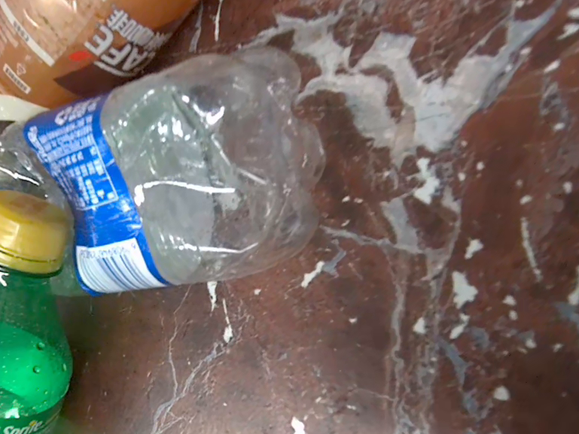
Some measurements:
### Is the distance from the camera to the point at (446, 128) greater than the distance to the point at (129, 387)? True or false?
false

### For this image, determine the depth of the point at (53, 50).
16.6 cm

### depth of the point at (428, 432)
15.7 cm

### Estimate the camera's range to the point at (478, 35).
16.5 cm

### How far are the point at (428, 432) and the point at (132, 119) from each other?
12.2 cm

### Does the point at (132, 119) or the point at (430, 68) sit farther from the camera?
the point at (430, 68)

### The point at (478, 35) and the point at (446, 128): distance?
2.5 cm

